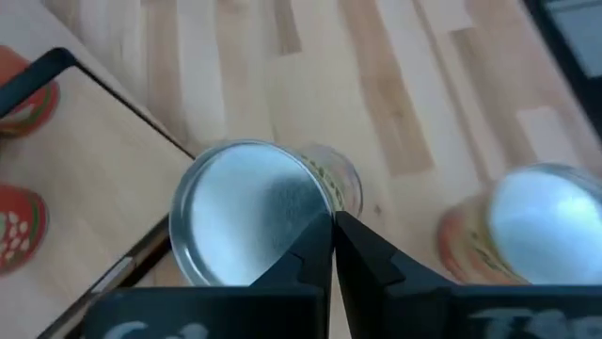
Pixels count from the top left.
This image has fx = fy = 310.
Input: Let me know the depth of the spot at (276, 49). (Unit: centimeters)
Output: 31.9
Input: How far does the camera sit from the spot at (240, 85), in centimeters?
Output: 31.0
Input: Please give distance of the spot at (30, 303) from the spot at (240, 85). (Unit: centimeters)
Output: 24.2
